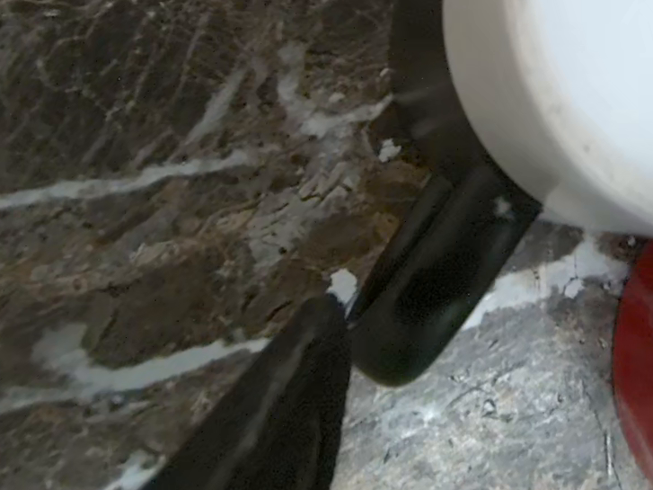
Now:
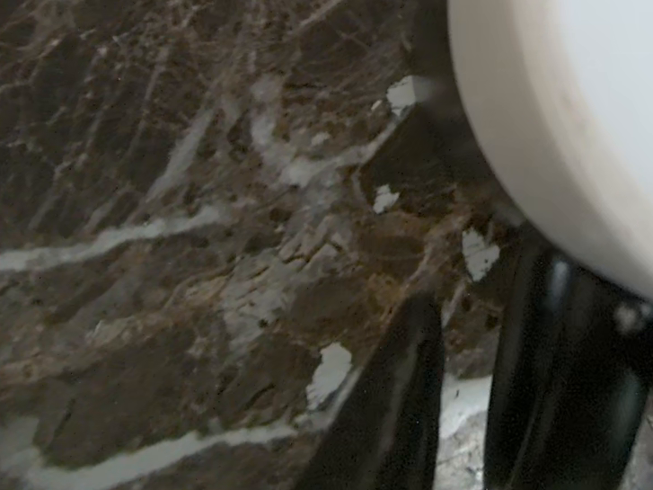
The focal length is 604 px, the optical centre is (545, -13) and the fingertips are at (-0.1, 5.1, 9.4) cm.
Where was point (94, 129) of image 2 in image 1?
[142, 80]
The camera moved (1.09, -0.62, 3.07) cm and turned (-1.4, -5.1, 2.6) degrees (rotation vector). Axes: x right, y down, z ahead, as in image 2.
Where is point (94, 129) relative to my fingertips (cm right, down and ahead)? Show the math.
Match in image 1: (142, 80)
Lens distortion: small
With the camera's turn undone = (142, 80) rotated by (1.4, 5.1, -2.6) degrees = (221, 76)
Parallax in x = 221 - 94 = 127 px
Pixels from centre = 221 - 545 = -324 px
Depth = (focal length × move right - pixels from centre × move ahead) / parallax = (604 × 1.09 - (-324) × 3.07) / 127 = (658.36 - (-994.68)) / 127 = 1653.04 / 127 = 13.0 cm
Right of the camera ≈ -9.7 cm
Down from the camera ≈ 2.9 cm
From the fingertips = (right, down, depth) - fingertips = (-9.7, 2.9, 13.0) - (-0.1, 5.1, 9.4) = (-9.6, -2.2, 3.6) cm
Between the fingers? no
